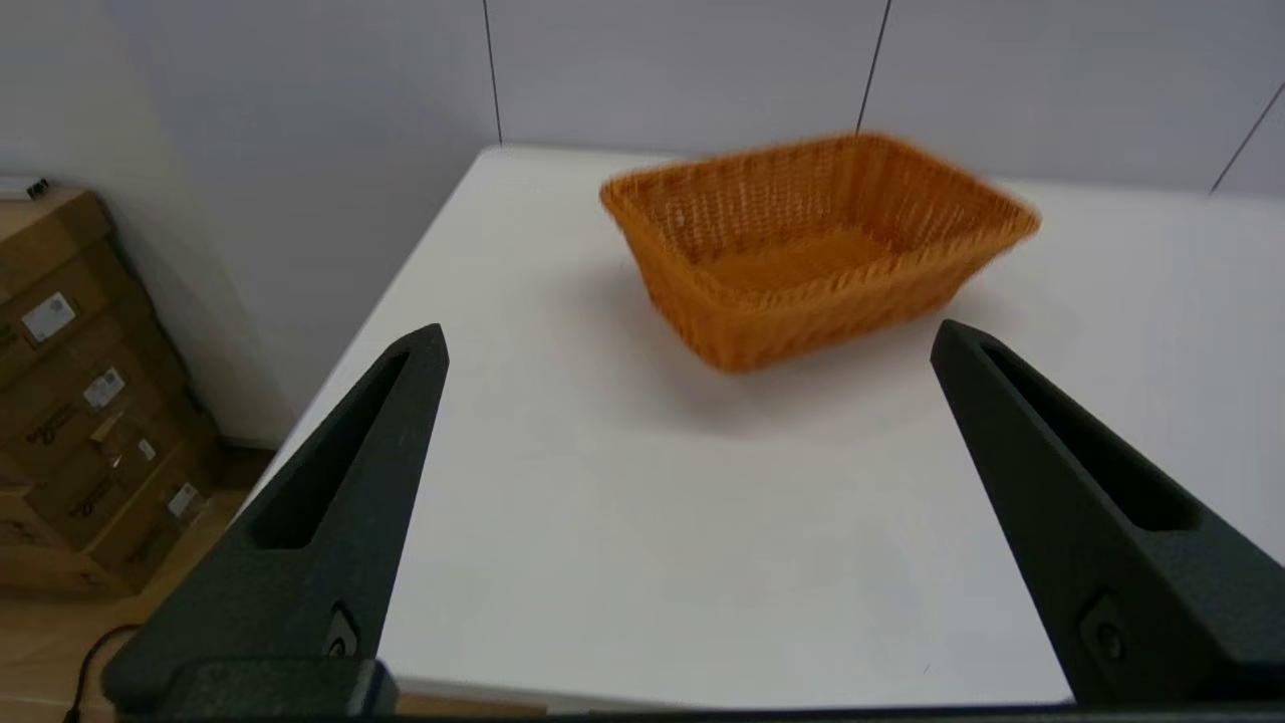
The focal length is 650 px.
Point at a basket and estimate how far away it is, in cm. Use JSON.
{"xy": [819, 247], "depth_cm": 60.1}
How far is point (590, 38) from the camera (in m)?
0.661
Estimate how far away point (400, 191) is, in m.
0.791
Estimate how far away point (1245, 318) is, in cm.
54.8
